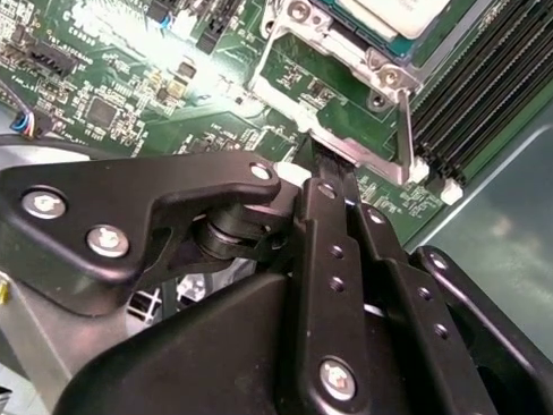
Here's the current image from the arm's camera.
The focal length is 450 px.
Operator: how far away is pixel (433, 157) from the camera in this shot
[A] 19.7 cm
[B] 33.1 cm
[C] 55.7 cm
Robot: A
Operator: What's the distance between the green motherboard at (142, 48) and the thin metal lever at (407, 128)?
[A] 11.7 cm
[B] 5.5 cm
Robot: A
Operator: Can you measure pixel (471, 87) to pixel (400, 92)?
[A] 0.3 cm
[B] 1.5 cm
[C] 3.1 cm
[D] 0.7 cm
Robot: C
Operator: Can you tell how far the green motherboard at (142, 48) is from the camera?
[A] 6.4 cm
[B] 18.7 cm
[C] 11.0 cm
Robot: B
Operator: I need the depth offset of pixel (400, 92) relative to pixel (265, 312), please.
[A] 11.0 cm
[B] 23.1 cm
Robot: A
